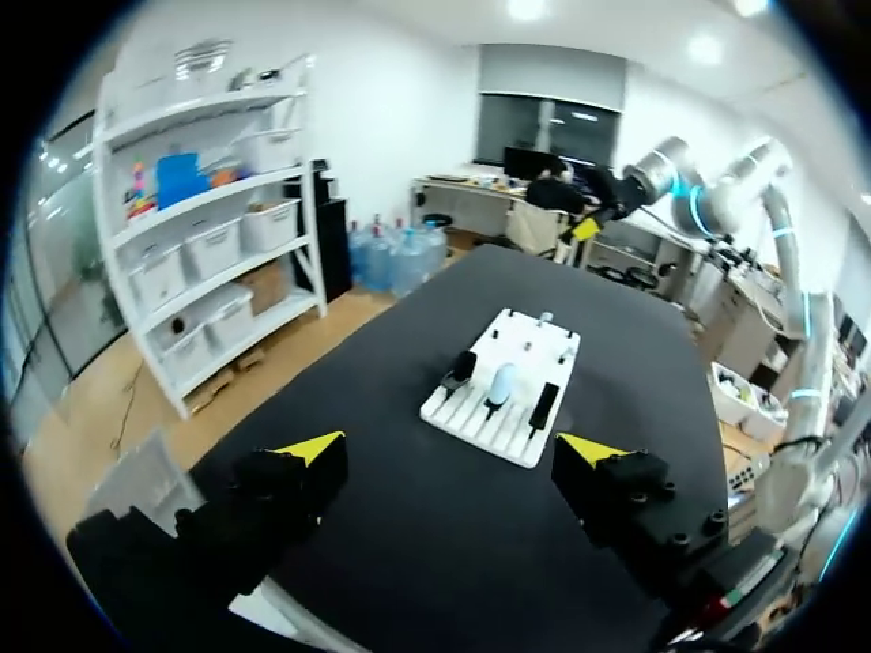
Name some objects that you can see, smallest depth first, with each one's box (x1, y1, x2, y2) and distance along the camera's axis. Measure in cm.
white plastic tray: [419, 309, 580, 468], 45.5 cm
white plastic bin: [234, 129, 298, 174], 97.7 cm
white plastic bin: [200, 283, 254, 350], 114.9 cm
white plastic bin: [244, 199, 301, 252], 120.0 cm
brown cardboard box: [238, 261, 290, 316], 146.2 cm
white storage shelf: [176, 288, 317, 396], 163.7 cm
large blue water bottle: [392, 229, 429, 298], 182.1 cm
office chair: [506, 200, 570, 256], 186.4 cm
large blue water bottle: [363, 224, 392, 292], 188.7 cm
large blue water bottle: [348, 220, 370, 283], 192.9 cm
large blue water bottle: [422, 222, 448, 278], 195.7 cm
black computer monitor: [504, 147, 557, 181], 237.0 cm

